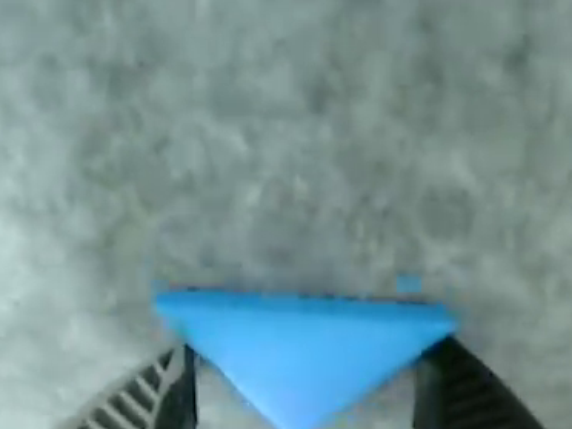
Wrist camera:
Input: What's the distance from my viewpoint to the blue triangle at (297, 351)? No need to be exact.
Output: 0.12 m
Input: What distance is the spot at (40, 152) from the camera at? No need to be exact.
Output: 0.11 m
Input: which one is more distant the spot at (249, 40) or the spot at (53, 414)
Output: the spot at (53, 414)
